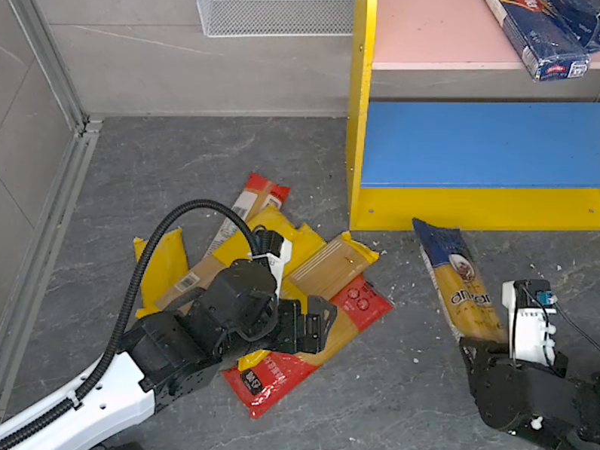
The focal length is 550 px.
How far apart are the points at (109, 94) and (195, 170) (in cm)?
28.3
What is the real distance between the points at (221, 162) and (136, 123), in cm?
22.5
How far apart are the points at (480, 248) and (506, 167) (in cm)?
16.3
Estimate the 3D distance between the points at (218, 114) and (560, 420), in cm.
94.3
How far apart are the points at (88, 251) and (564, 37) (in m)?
0.865
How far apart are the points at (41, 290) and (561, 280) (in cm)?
92.7
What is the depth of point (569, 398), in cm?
47.9
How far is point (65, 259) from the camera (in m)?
1.006
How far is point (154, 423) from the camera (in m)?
0.829
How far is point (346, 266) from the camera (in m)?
0.955
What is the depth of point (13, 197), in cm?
102.1
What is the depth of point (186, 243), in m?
1.022
